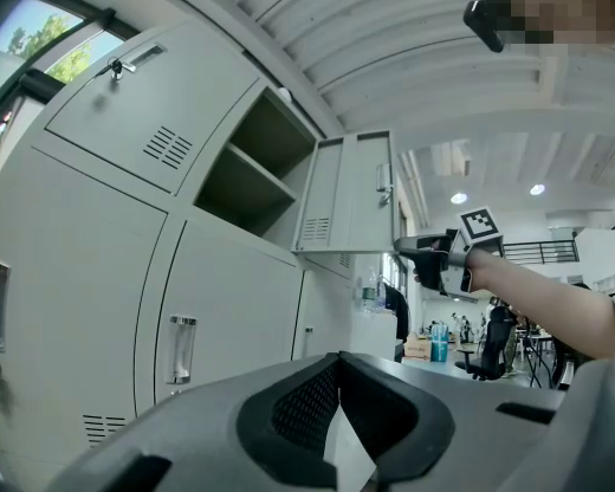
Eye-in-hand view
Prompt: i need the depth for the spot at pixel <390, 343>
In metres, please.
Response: about 0.851 m

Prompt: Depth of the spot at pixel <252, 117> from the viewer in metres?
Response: about 0.526 m

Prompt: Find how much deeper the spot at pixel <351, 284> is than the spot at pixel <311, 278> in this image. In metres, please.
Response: about 0.173 m

